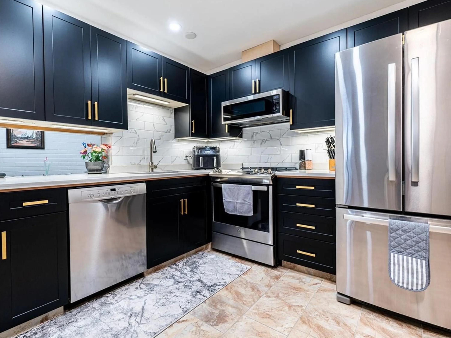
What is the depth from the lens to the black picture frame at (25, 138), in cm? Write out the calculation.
Edge pixels: (6, 138), (44, 139)
True size across the line of sight ~ 35.2 cm
Size in pixels = sqrt((44 - 6)**2 + (139 - 138)**2) = 38 px
Focal length ~ 230 px
Distance = focal length * true size / size in pixels = 230 * 35.2 / 38 = 213.1 cm
